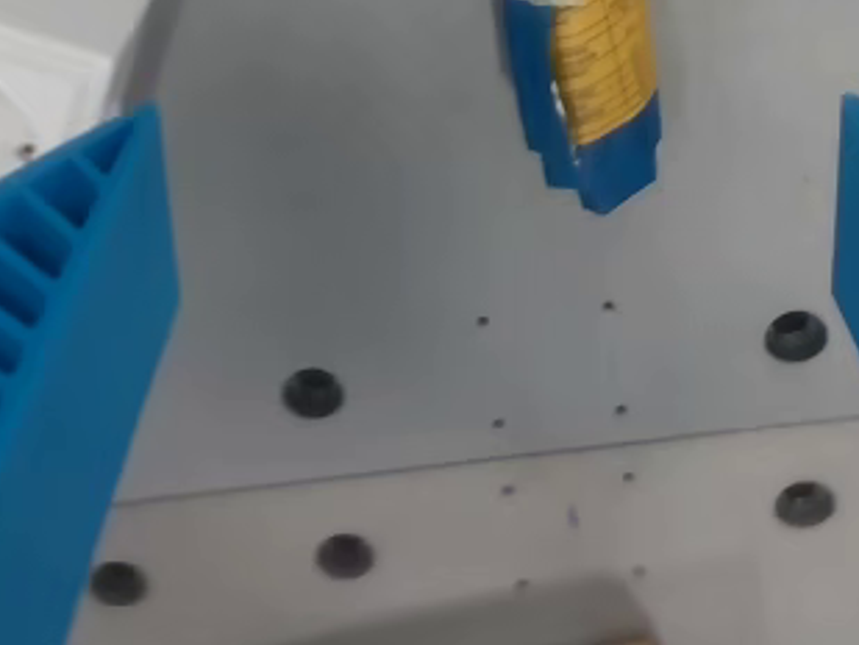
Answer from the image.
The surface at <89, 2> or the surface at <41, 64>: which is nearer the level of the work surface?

surface at <89, 2>

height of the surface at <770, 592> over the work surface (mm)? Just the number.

0

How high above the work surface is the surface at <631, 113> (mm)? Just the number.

25

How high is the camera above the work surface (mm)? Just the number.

405

